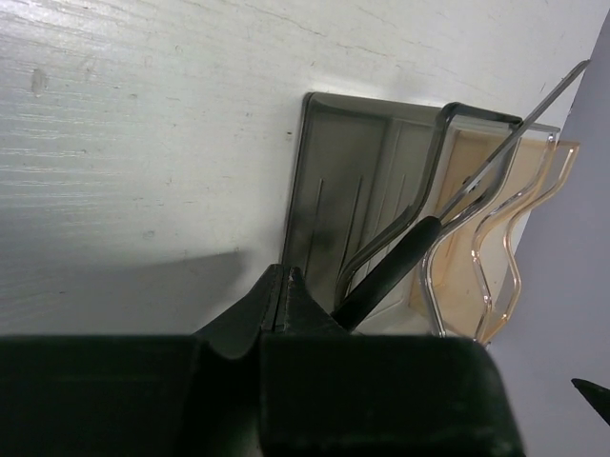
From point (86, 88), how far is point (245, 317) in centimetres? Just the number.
7.6
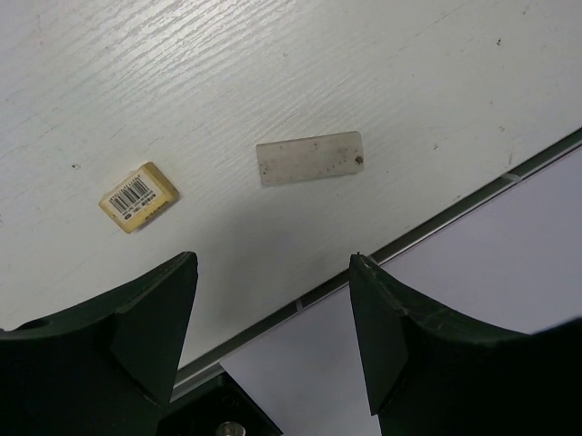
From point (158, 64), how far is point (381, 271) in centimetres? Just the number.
14.2
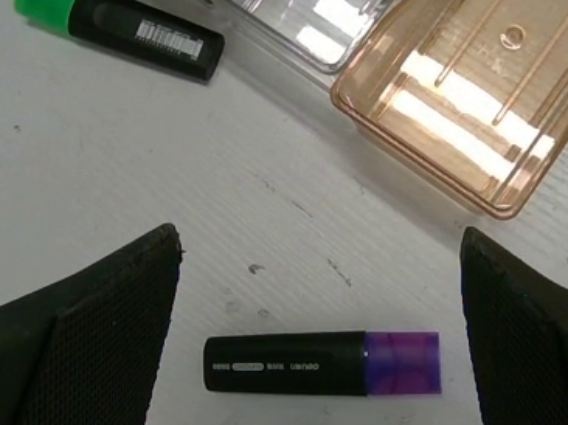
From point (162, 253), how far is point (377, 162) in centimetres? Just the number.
16.0
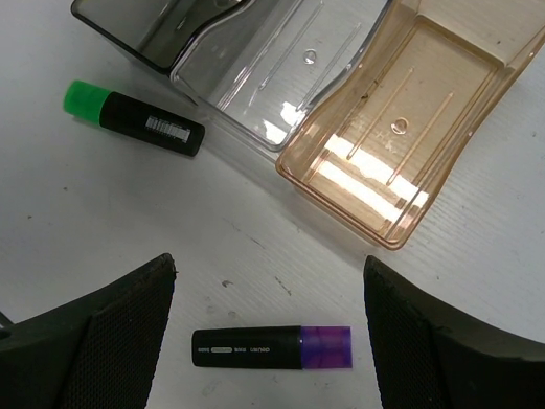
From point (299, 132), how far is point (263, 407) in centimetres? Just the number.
18.1
